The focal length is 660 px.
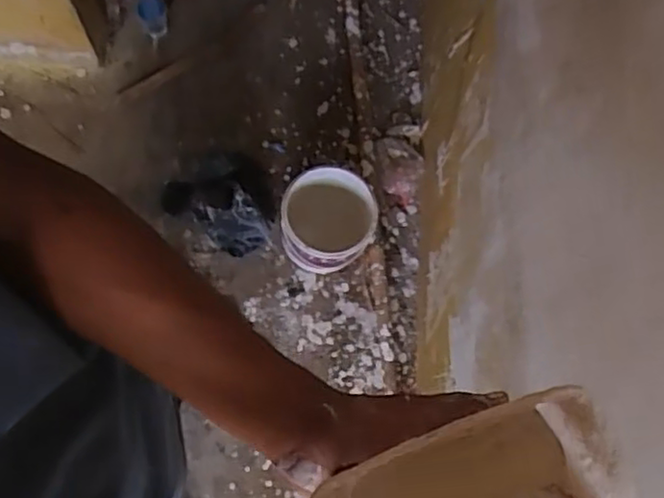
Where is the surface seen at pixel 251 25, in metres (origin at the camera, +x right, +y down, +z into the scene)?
(-0.184, -0.509, 1.493)

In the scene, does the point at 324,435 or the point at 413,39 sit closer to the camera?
the point at 324,435

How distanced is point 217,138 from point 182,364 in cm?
109.5

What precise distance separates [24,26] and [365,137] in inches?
28.55

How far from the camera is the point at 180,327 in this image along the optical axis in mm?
389

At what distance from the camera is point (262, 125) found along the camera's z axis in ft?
4.725

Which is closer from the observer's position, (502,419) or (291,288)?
(502,419)

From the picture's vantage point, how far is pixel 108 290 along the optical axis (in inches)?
14.82

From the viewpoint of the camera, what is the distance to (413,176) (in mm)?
1416

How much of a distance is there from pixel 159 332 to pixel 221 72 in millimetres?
1173

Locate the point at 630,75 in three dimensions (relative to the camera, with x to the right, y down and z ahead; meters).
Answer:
(0.270, -0.157, 0.613)

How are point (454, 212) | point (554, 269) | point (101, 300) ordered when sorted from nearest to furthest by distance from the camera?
point (101, 300) → point (554, 269) → point (454, 212)

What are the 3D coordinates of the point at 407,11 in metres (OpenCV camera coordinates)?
(0.174, -0.549, 1.533)

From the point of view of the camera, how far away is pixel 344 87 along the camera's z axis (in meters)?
1.476

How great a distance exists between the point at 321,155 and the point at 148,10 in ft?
1.629

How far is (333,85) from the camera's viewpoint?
4.884 ft

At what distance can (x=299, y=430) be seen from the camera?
0.405m

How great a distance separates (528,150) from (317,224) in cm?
57.8

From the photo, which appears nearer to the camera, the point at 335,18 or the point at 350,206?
the point at 350,206

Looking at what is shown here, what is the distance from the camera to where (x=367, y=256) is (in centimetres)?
137.7

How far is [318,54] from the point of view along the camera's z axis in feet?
4.938

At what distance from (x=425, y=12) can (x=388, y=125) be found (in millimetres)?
287

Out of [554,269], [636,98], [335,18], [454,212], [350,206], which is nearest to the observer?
[636,98]
